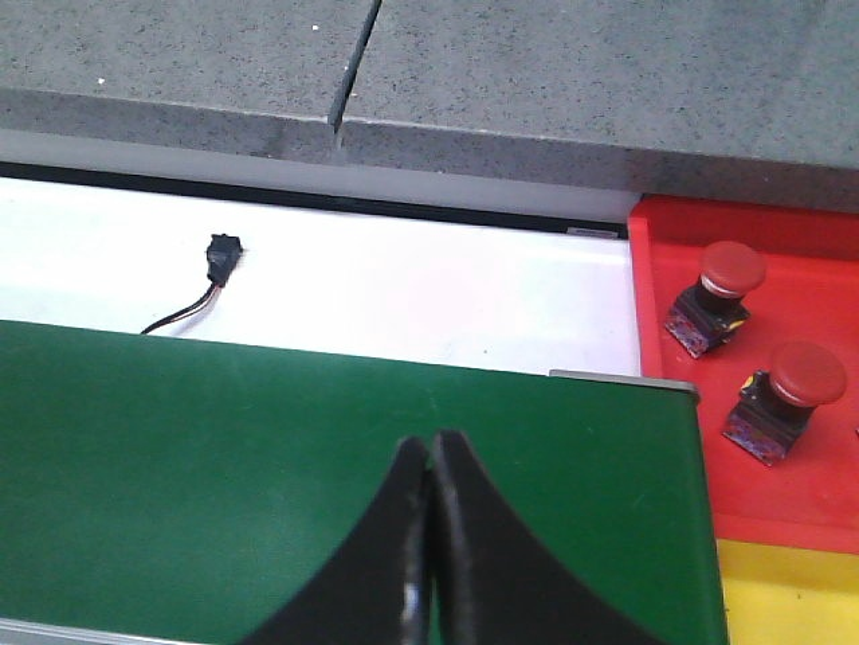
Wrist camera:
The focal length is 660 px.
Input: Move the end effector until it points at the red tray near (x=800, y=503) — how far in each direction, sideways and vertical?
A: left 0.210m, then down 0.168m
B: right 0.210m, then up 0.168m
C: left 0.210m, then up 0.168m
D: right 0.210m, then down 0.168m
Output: D
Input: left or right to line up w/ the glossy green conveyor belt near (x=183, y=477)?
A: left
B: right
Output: A
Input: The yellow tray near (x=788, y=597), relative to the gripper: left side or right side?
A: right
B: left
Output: A
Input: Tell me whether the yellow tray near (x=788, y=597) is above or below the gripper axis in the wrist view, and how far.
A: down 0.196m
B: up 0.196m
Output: A
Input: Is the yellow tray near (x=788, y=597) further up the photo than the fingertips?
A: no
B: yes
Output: A
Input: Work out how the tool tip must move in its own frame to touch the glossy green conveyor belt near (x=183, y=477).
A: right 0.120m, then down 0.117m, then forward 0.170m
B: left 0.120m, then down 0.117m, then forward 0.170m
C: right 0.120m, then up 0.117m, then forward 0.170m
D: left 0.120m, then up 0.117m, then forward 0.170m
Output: B
